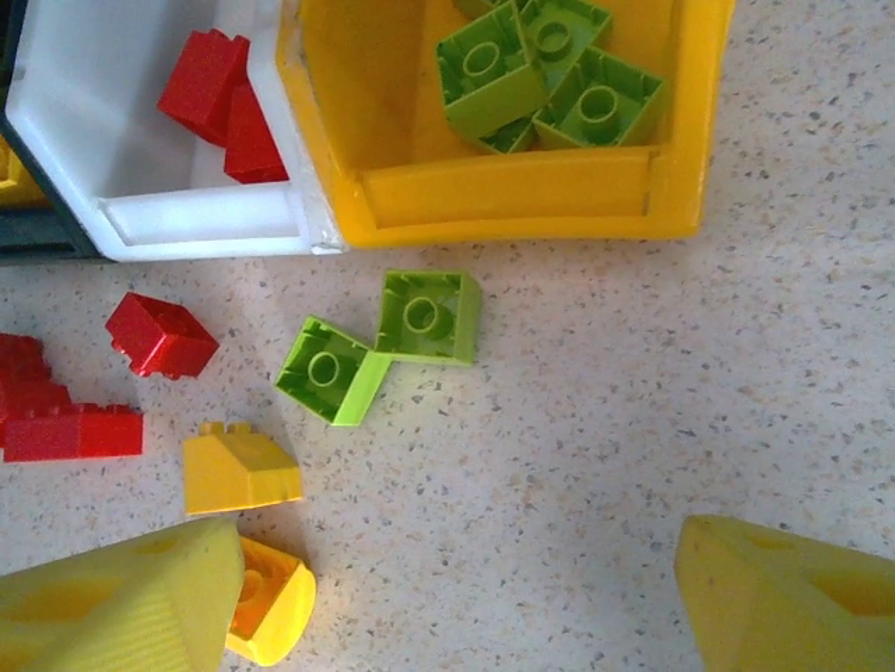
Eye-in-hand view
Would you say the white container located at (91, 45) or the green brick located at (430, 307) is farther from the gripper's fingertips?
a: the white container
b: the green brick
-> a
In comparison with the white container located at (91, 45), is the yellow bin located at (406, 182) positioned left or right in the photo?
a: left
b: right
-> b
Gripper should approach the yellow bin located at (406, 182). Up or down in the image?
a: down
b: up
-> b
